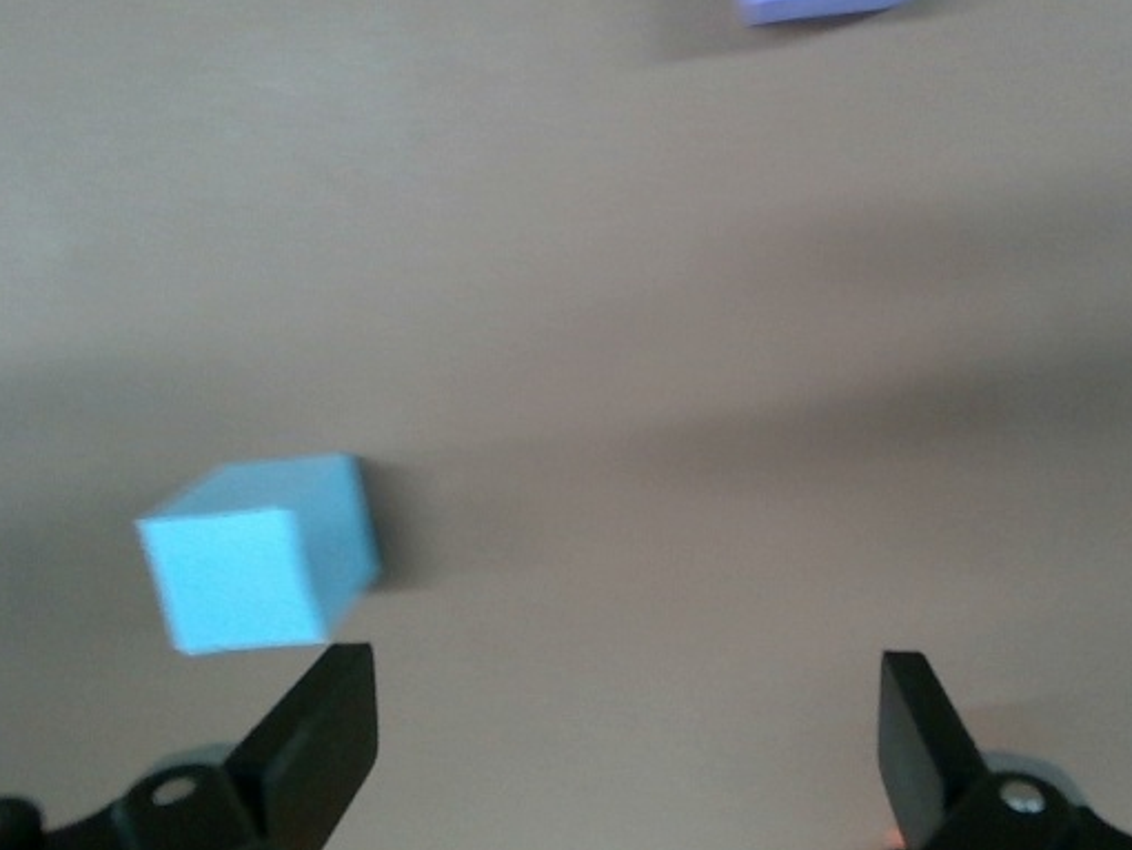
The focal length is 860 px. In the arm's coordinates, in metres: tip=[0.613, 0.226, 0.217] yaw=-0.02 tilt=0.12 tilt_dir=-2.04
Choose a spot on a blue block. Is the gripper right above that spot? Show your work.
Blue block: pixel (258, 555)
Going straight down, the gripper lands at: (687, 379)
Offset right in the picture ≈ -0.171 m
Offset up in the picture ≈ -0.058 m
Picture right, in the arm's axes = (cos(yaw), sin(yaw)) = (cos(-0.02), sin(-0.02)) = (1.000, -0.020)
Picture up, in the arm's axes = (-sin(yaw), cos(yaw)) = (0.020, 1.000)
Move = offset right × picture right + offset up × picture up = -0.171 × (1.000, -0.020) + (-0.058) × (0.020, 1.000) = (-0.172, -0.055) m
New position = tip + move = (0.613, 0.226) + (-0.172, -0.055) = (0.441, 0.171) m
Distance to move = √((-0.172)² + (-0.055)²) = 0.181 m
Lined up (within 0.02 m)? 0.181 ≥ 0.02, so no
